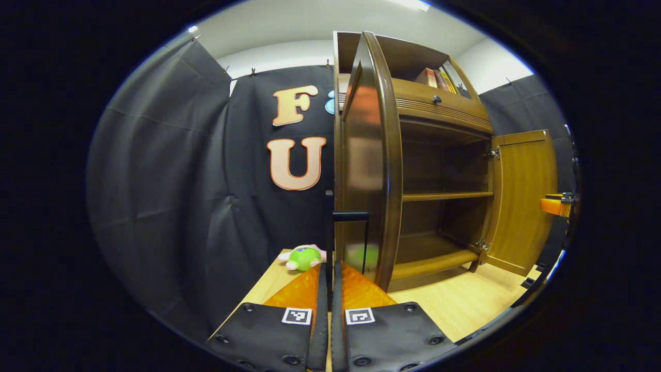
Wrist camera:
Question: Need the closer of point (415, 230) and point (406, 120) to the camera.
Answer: Comparing point (415, 230) and point (406, 120), the smaller distance from the camera belongs to point (406, 120).

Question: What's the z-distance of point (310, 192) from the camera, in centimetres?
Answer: Point (310, 192) appears at a camera distance of 95.3 centimeters.

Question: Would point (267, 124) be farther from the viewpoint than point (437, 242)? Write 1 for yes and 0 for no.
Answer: 1

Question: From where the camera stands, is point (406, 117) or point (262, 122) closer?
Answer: Depth-wise, of point (406, 117) and point (262, 122), the nearer is point (406, 117).

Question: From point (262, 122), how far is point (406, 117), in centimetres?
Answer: The actual distance between point (262, 122) and point (406, 117) is close to 89.1 centimeters.

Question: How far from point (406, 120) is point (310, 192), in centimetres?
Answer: Between point (310, 192) and point (406, 120), the distance is 69.9 centimeters.

